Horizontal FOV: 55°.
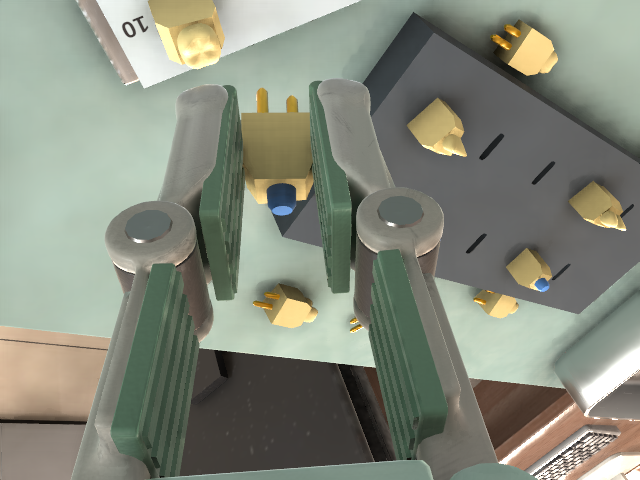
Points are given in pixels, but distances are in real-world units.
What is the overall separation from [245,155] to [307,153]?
15mm

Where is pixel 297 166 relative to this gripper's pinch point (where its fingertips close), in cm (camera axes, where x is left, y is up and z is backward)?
(-0.4, 0.1, -1.0)

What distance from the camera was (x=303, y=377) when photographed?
0.787 m

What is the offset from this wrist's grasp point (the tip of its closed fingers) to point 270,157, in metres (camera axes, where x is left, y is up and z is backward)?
(0.002, 0.003, -0.010)

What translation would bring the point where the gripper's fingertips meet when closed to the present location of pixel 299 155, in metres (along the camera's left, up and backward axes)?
(-0.005, 0.004, -0.011)

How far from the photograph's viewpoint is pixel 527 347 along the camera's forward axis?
1.633ft

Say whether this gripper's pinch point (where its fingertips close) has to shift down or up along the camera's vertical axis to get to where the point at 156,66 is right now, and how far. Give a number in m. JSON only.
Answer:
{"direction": "up", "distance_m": 0.037}

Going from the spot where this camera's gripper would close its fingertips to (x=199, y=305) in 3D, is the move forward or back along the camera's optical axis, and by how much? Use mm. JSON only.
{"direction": "back", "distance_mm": 24}

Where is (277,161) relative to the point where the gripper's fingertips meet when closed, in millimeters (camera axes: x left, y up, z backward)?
(1, 2, -10)

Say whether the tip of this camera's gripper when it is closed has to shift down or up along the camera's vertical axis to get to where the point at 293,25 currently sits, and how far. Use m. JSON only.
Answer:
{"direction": "up", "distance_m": 0.052}

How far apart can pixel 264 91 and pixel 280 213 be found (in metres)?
0.035

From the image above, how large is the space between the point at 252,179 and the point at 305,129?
0.74 inches

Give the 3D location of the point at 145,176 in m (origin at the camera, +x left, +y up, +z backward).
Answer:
(0.073, 0.026, -0.253)

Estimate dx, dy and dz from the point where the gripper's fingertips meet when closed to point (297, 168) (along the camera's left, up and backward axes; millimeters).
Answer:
(-4, 0, -9)

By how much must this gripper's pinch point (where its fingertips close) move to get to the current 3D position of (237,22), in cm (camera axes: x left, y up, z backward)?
(1.6, 5.1, -5.3)

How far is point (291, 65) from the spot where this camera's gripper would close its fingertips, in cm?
11.8

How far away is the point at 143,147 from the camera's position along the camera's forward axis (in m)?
0.243

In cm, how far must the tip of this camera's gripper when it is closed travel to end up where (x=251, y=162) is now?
1.1

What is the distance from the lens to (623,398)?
0.588m

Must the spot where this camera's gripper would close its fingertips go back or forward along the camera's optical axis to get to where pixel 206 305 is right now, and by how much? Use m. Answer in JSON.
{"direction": "back", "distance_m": 0.021}
